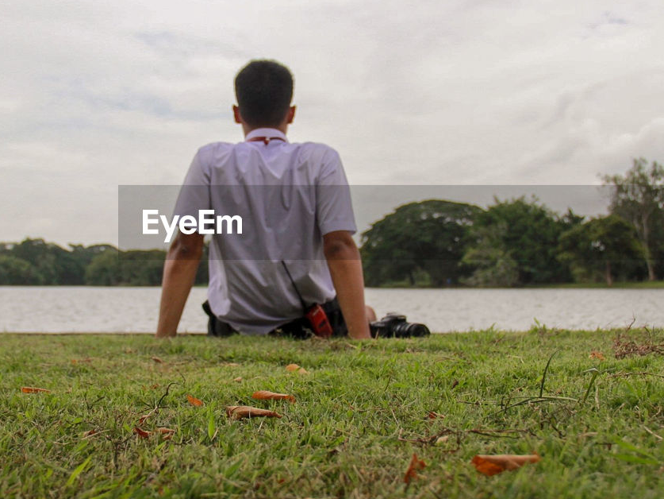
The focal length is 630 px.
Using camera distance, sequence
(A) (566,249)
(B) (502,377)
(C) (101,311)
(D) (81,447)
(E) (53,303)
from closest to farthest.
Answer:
(D) (81,447)
(B) (502,377)
(C) (101,311)
(E) (53,303)
(A) (566,249)

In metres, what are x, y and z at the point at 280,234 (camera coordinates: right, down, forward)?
(-0.33, -0.09, 3.93)

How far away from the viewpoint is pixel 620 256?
3564 cm

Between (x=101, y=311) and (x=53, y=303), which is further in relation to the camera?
(x=53, y=303)

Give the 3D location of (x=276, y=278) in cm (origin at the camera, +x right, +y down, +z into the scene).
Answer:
(-36, 18, 396)

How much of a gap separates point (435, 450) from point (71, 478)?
765mm

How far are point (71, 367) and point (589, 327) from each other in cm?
429

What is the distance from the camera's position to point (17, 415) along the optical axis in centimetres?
173

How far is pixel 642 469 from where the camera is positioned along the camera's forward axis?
1270 mm

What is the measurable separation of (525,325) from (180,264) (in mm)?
6037

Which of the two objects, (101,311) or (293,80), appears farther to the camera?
(101,311)

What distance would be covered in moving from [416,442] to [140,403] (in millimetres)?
875

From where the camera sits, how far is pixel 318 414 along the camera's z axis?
1.74 meters

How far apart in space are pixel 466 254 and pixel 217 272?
36701 millimetres

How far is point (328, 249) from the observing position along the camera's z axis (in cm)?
381

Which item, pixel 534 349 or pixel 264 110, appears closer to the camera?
pixel 534 349

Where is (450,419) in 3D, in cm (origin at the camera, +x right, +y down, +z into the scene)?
(30, 43, 165)

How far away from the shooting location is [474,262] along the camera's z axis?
3876cm

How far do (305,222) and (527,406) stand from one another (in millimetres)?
2384

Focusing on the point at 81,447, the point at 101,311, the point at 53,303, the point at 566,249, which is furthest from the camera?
the point at 566,249

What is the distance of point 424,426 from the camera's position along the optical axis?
161 cm

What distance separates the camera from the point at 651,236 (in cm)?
3592

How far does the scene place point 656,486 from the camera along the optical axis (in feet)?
3.87
